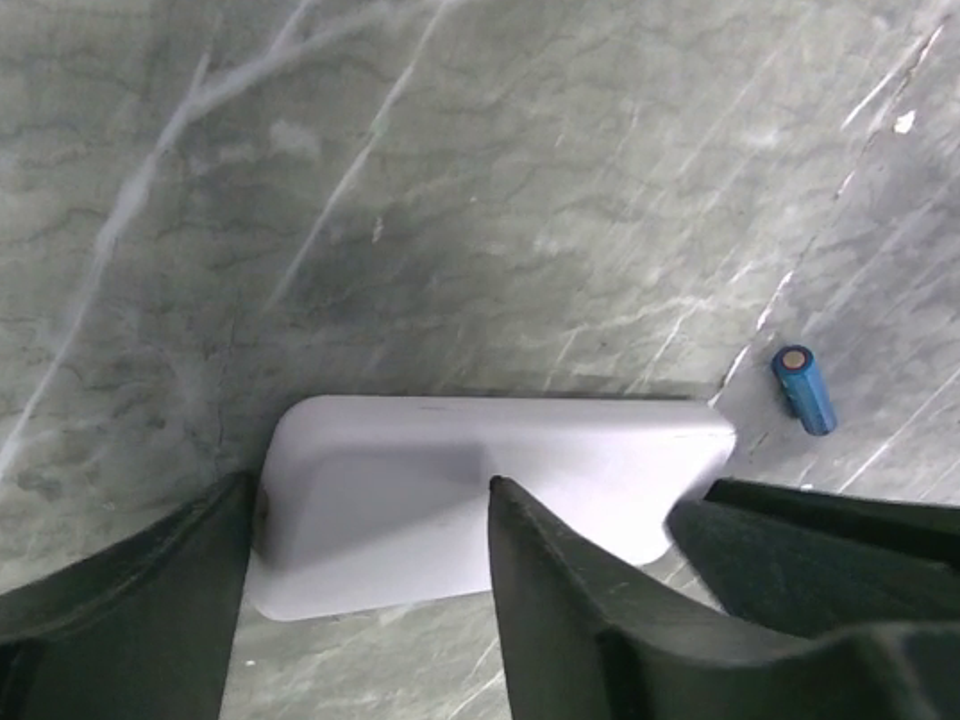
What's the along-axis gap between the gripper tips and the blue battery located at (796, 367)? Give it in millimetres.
62

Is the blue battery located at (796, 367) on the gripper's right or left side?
right

